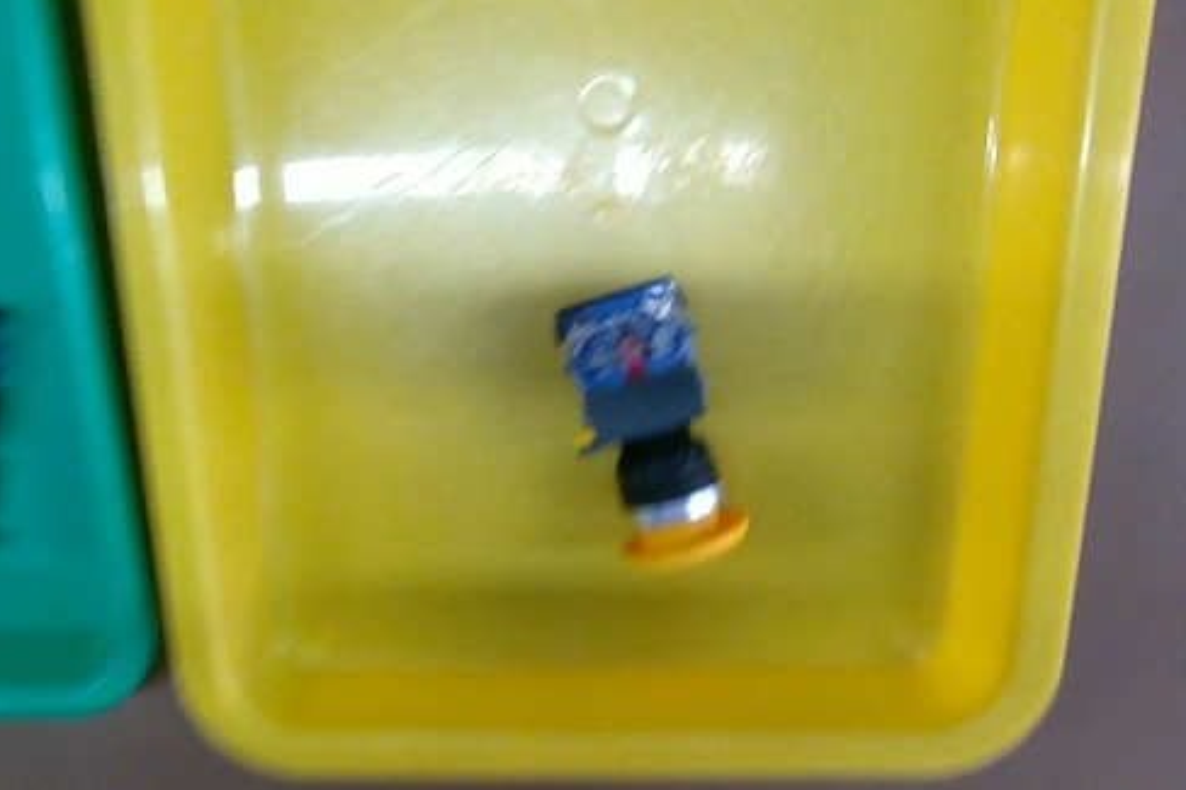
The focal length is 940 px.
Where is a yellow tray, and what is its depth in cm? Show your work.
Location: (397, 139)
Endpoints: (130, 347), (1102, 347)
Apparent span = 1102 - 130 = 972 px
Actual span: about 26.5 cm
Distance = focal length * actual span / apparent span = 940 * 26.5 / 972 = 25.6 cm
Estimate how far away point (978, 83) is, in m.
0.259
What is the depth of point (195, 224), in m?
0.262
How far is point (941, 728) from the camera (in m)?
0.286
